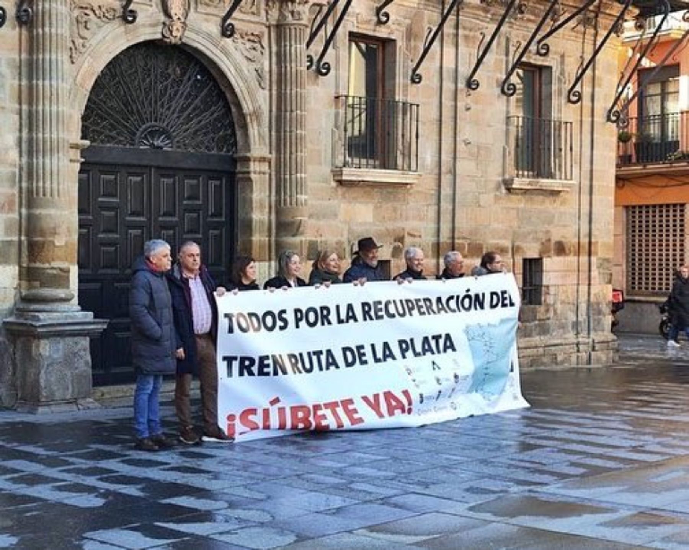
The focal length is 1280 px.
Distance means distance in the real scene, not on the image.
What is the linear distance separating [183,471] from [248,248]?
5.99 meters

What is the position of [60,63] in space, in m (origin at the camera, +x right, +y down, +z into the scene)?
(-2.83, -2.11, 12.78)

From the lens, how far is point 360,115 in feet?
54.3

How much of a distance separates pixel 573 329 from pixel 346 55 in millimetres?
6302

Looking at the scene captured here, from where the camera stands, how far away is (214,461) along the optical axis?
1004 cm

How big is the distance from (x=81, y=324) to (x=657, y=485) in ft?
20.1

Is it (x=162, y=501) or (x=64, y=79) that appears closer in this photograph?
(x=162, y=501)

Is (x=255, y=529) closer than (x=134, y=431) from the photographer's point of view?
Yes

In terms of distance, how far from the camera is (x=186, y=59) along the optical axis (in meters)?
14.7

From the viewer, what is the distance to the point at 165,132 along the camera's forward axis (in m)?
14.5

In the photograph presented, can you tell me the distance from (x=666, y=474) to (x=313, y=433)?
3270 millimetres

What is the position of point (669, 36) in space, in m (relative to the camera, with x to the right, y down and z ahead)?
(7.61, -5.59, 30.06)

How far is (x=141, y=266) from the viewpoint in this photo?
416 inches

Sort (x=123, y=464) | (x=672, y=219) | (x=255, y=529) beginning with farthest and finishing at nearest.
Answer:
(x=672, y=219) → (x=123, y=464) → (x=255, y=529)

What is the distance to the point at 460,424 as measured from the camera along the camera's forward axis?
12266 mm

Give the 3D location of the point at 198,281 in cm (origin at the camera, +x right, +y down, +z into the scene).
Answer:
(-125, 6, 1095)

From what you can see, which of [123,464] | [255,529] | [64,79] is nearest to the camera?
[255,529]

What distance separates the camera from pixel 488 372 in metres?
13.2

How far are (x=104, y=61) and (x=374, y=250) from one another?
3.47 m

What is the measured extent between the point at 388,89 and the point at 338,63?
1201 millimetres

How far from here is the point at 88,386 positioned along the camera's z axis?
509 inches

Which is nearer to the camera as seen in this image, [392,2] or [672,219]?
[392,2]

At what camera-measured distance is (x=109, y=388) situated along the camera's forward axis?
1377cm
